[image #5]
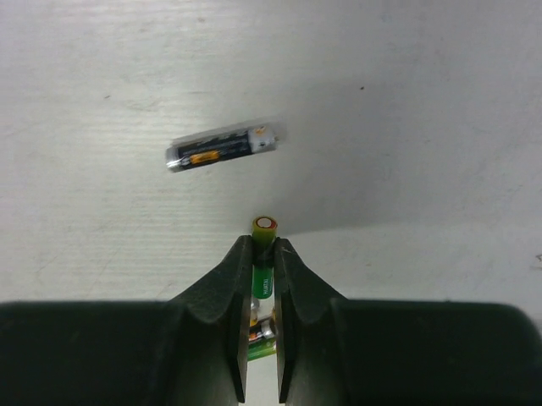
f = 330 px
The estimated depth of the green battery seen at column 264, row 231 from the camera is 14 cm.
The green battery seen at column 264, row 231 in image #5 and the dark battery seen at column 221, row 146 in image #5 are 4 cm apart.
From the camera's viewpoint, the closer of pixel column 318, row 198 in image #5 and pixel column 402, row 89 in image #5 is pixel column 402, row 89 in image #5.
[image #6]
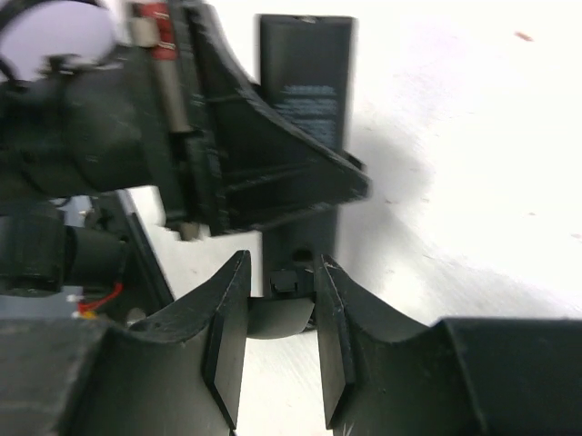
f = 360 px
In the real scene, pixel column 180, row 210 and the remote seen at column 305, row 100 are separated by 8 cm, point to point.
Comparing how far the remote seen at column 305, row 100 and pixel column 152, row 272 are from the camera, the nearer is the remote seen at column 305, row 100.
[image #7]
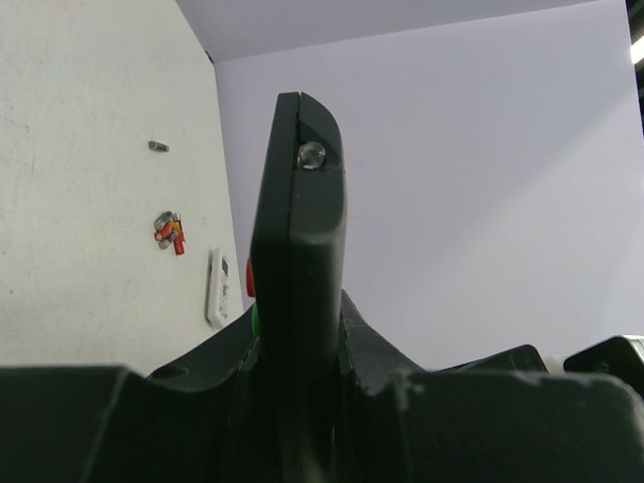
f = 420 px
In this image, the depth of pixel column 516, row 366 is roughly 22 cm.
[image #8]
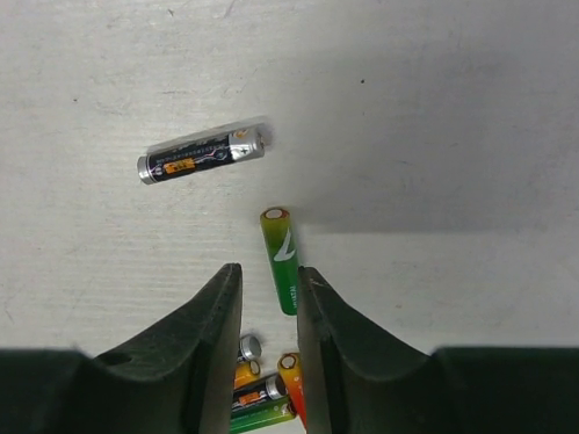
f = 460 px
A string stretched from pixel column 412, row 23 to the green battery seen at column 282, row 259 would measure 9 cm.
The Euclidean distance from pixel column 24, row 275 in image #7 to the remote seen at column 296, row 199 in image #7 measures 29 cm.
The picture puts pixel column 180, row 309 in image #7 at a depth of 53 cm.
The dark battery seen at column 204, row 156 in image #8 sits 14 cm from the camera.
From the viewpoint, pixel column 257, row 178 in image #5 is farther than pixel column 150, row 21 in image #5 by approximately 3 cm.
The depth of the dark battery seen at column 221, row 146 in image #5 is 12 cm.
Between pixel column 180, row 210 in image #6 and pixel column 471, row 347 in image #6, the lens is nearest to pixel column 471, row 347 in image #6.
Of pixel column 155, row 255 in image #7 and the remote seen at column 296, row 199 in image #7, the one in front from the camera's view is the remote seen at column 296, row 199 in image #7.
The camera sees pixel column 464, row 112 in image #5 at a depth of 13 cm.
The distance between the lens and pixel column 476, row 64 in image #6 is 23 cm.
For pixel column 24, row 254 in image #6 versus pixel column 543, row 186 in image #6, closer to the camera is pixel column 543, row 186 in image #6.
